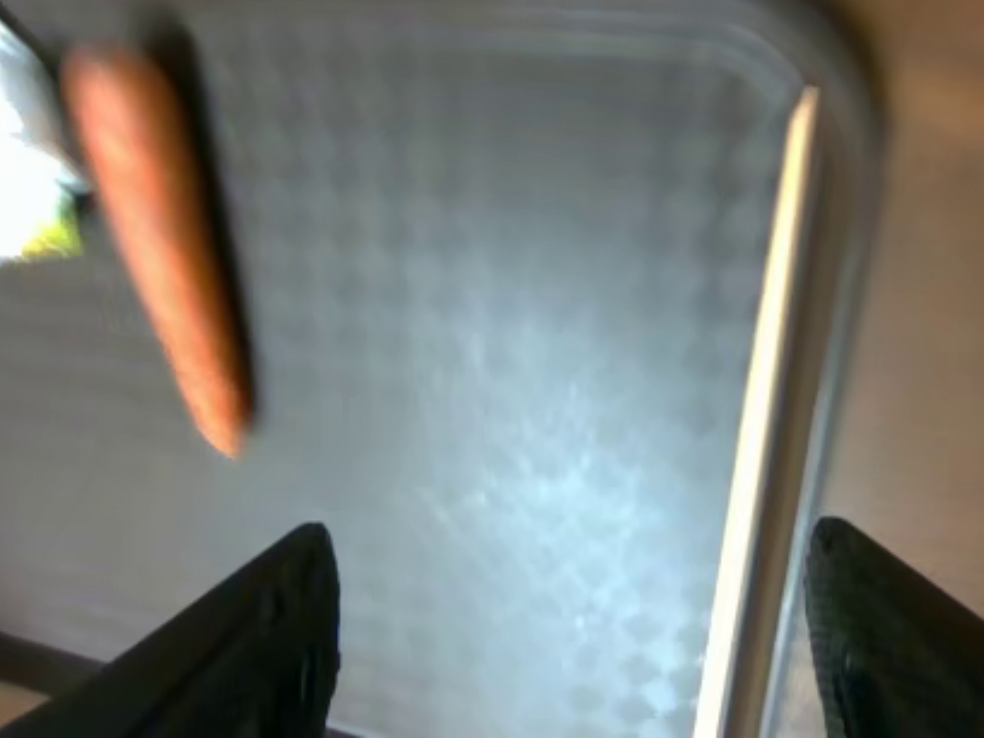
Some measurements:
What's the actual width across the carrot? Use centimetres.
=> 3
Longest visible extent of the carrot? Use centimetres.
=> 14
